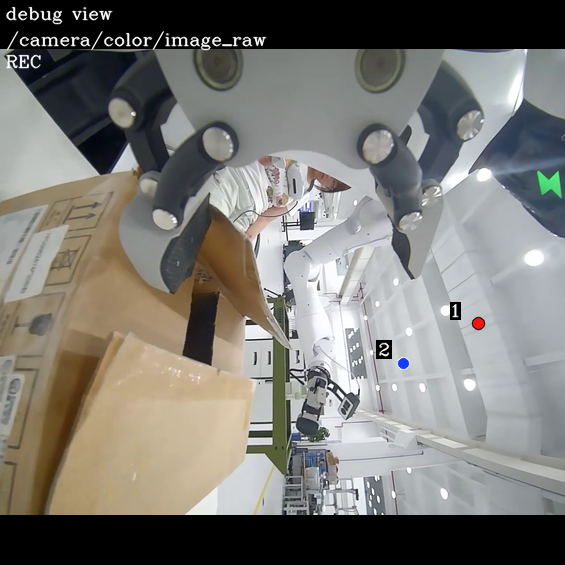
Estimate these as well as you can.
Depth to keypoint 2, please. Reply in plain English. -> 18.9 feet, roughly.
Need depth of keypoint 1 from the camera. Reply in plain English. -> It's 12.1 feet away.
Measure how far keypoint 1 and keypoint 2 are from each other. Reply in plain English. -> About 8.3 feet apart.
